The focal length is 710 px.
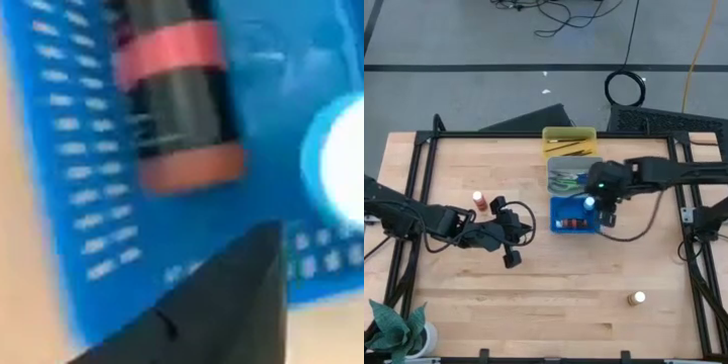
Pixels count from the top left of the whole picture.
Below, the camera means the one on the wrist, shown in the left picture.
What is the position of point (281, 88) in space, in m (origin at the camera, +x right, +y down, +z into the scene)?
(0.034, -0.031, 0.237)

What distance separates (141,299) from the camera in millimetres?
219

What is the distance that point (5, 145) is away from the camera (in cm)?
25.2

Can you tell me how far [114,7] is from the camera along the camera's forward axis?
8.46 inches

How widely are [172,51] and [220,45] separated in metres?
0.018

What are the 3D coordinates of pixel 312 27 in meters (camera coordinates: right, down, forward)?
(0.044, -0.052, 0.235)

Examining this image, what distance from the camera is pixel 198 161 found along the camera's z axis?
0.687 feet

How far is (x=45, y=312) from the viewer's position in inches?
9.93

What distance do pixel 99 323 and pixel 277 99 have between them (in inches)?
3.65

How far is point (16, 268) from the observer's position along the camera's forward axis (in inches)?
9.96

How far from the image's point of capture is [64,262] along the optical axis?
192 mm

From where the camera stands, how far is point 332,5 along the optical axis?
0.768 feet

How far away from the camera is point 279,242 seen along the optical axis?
0.320 ft

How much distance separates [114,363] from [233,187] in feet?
0.575

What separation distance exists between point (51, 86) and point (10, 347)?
0.097 m

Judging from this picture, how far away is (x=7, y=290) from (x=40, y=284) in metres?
0.011

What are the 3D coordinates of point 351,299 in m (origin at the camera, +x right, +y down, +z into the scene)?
(0.058, 0.040, 0.239)
